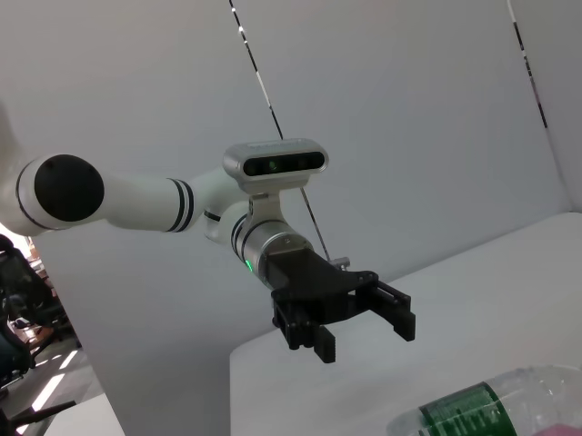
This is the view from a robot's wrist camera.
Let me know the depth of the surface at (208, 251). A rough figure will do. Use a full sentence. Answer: The surface at (208, 251) is at a depth of 87 cm.
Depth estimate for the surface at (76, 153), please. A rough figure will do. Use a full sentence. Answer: The distance between the camera and the surface at (76, 153) comes out to 81 cm.
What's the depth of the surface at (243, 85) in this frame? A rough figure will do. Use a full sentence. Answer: The surface at (243, 85) appears at a camera distance of 82 cm.
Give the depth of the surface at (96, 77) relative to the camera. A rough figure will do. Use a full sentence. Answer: The distance between the lens and the surface at (96, 77) is 80 cm.
